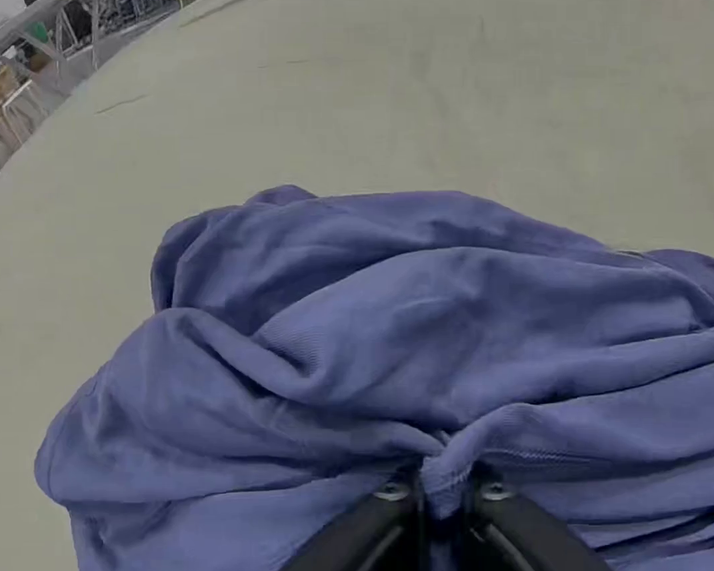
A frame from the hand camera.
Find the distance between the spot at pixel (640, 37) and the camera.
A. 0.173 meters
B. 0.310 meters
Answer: B. 0.310 meters
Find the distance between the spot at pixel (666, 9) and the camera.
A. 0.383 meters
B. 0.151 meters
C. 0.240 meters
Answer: A. 0.383 meters
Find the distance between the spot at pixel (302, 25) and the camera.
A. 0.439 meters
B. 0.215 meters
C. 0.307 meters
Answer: A. 0.439 meters
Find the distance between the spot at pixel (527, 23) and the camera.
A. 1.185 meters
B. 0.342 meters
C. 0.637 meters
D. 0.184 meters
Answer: B. 0.342 meters
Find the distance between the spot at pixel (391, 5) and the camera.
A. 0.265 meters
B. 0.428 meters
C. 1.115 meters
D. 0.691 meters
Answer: B. 0.428 meters
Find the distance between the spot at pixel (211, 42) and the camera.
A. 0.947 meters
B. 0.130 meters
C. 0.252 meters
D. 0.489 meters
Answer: D. 0.489 meters
